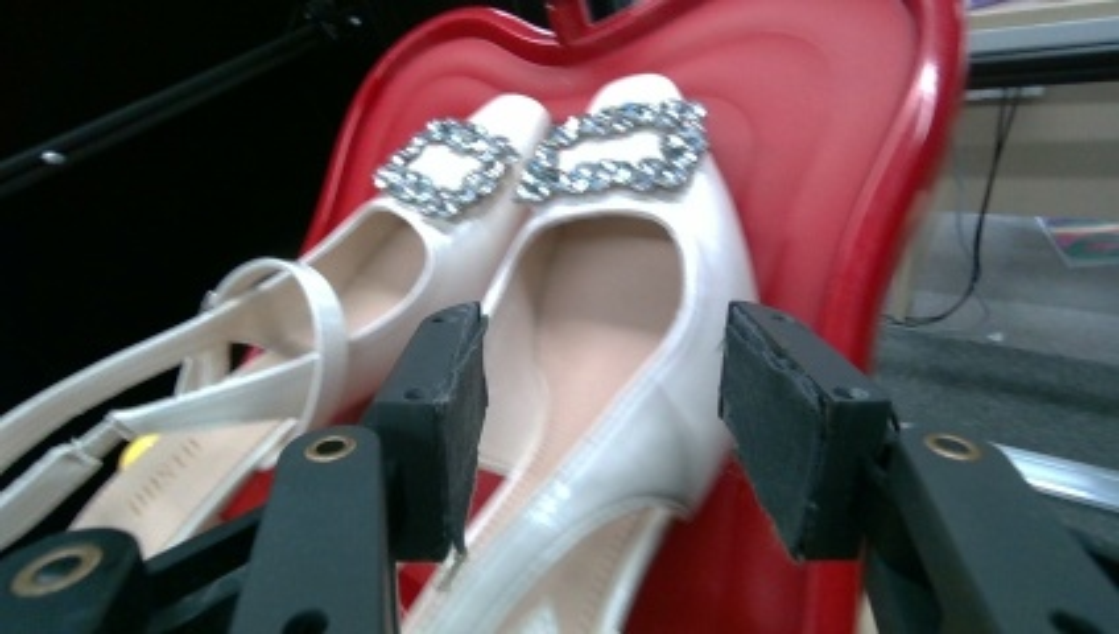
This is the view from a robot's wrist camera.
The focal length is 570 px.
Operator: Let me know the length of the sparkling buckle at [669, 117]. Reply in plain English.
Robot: I'd guess 2.3 inches.
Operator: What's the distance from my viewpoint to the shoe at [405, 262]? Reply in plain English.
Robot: Roughly 9.3 inches.
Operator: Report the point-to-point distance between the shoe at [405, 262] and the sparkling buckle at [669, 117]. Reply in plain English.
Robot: I'd say 4.7 inches.
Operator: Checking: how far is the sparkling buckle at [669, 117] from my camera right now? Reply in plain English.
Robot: About 7.3 inches from the camera.
